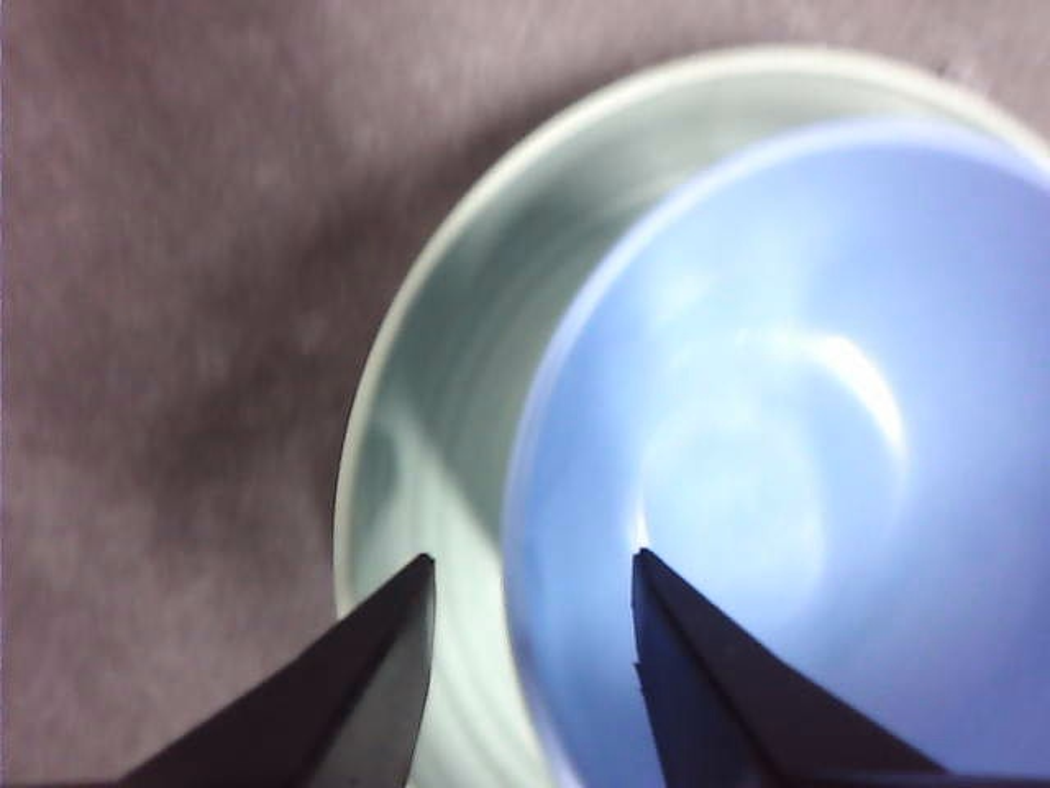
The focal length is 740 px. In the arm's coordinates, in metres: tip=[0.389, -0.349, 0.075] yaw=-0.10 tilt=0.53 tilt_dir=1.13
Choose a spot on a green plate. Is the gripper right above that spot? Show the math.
Green plate: pixel (445, 378)
Going straight down, the gripper lands at: (540, 572)
Gap right in the picture ≈ -0.015 m
Gap up in the picture ≈ 0.038 m
Picture right, in the arm's axes = (cos(yaw), sin(yaw)) = (cos(-0.10), sin(-0.10)) = (0.995, -0.100)
Picture up, in the arm's axes = (-sin(yaw), cos(yaw)) = (0.100, 0.995)
Move = gap right × picture right + gap up × picture up = -0.015 × (0.995, -0.100) + 0.038 × (0.100, 0.995) = (-0.011, 0.039) m
New position = tip + move = (0.389, -0.349) + (-0.011, 0.039) = (0.378, -0.310) m
Distance to move = √((-0.011)² + 0.039²) = 0.041 m
Lined up (within 0.02 m)? 0.041 ≥ 0.02, so no
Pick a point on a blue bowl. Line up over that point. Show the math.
Blue bowl: pixel (788, 462)
Going straight down, the gripper lands at: (540, 572)
Gap right in the picture ≈ 0.065 m
Gap up in the picture ≈ 0.021 m
Picture right, in the arm's axes = (cos(yaw), sin(yaw)) = (cos(-0.10), sin(-0.10)) = (0.995, -0.100)
Picture up, in the arm's axes = (-sin(yaw), cos(yaw)) = (0.100, 0.995)
Move = gap right × picture right + gap up × picture up = 0.065 × (0.995, -0.100) + 0.021 × (0.100, 0.995) = (0.067, 0.014) m
New position = tip + move = (0.389, -0.349) + (0.067, 0.014) = (0.456, -0.335) m
Distance to move = √(0.067² + 0.014²) = 0.068 m
Lined up to begin with (within 0.02 m)? 0.068 ≥ 0.02, so no
